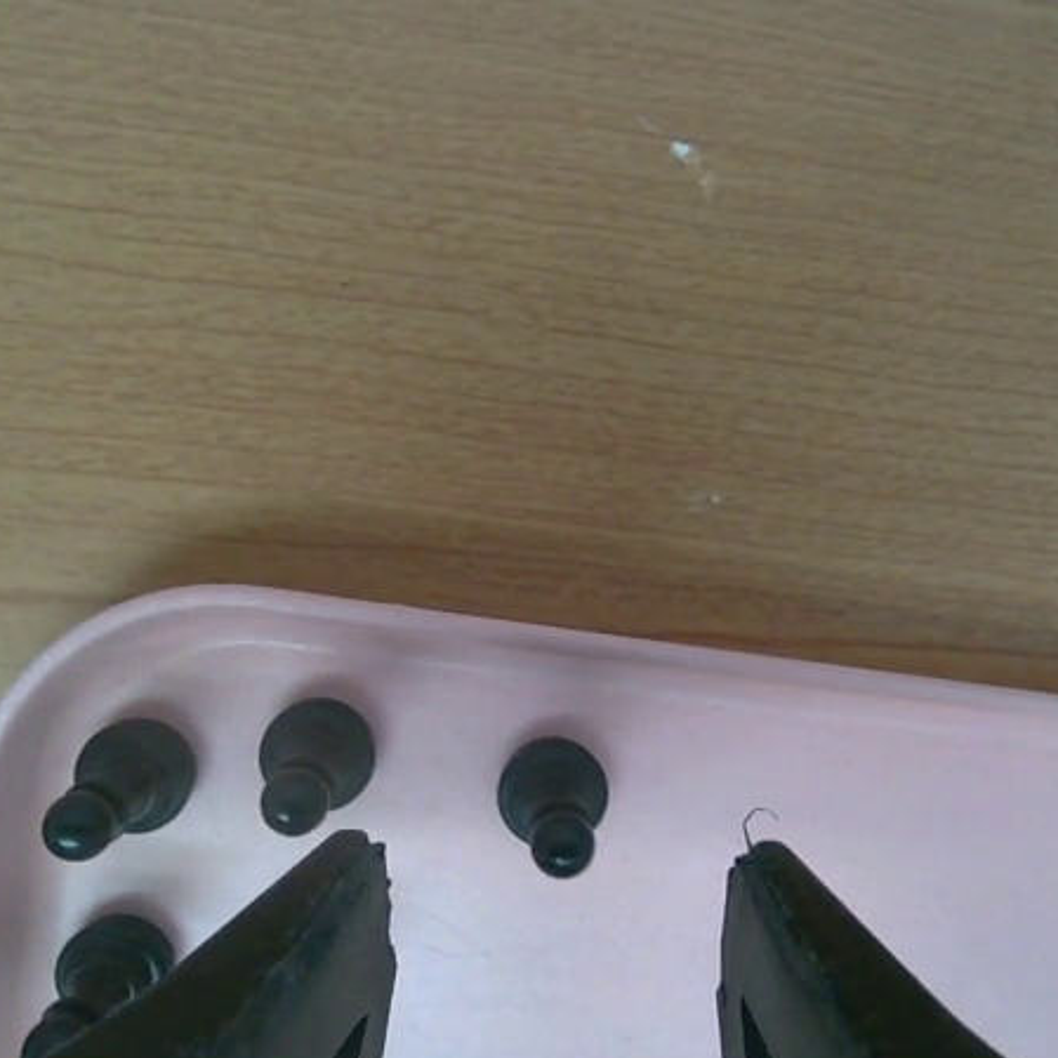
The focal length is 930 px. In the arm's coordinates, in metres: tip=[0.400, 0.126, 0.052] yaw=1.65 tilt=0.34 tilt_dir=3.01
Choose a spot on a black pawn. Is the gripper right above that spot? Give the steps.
Black pawn: at (557, 804)
Where the gripper would land: (557, 825)
Offset right in the image ≈ 0.000 m
Offset up in the image ≈ 0.000 m
Image right, in the arm's axes = (cos(yaw), sin(yaw)) = (cos(1.65), sin(1.65)) = (-0.079, 0.997)
Image up, in the arm's axes = (-sin(yaw), cos(yaw)) = (-0.997, -0.079)
Move = offset right × image right + offset up × image up = 0.000 × (-0.079, 0.997) + 0.000 × (-0.997, -0.079) = (0.000, 0.000) m
Target = tip + move = (0.400, 0.126) + (0.000, 0.000) = (0.400, 0.126) m
Length of the move = √(0.000² + 0.000²) = 0.000 m
Lined up (within 0.02 m)? 0.000 < 0.02, so yes
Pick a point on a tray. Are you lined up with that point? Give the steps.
Tray: at (1028, 898)
Where the gripper would land: (557, 825)
Offset right in the image ≈ 0.074 m
Offset up in the image ≈ -0.022 m
Image right, in the arm's axes = (cos(yaw), sin(yaw)) = (cos(1.65), sin(1.65)) = (-0.079, 0.997)
Image up, in the arm's axes = (-sin(yaw), cos(yaw)) = (-0.997, -0.079)
Move = offset right × image right + offset up × image up = 0.074 × (-0.079, 0.997) + (-0.022) × (-0.997, -0.079) = (0.016, 0.076) m
Target = tip + move = (0.400, 0.126) + (0.016, 0.076) = (0.416, 0.202) m
Length of the move = √(0.016² + 0.076²) = 0.078 m
Lined up (within 0.02 m)? 0.078 ≥ 0.02, so no
